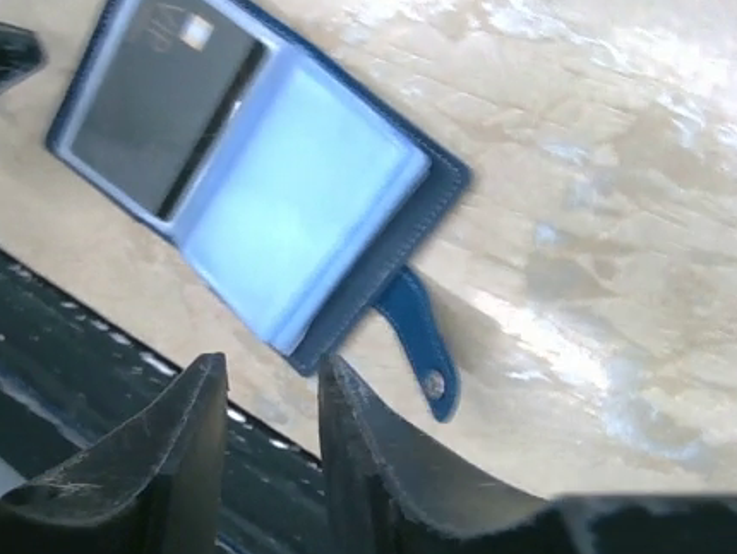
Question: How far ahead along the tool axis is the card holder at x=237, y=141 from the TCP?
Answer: approximately 12.6 centimetres

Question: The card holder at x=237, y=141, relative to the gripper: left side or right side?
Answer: left

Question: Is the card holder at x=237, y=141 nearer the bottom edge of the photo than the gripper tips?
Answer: no

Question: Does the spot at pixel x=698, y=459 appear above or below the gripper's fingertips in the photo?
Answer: below

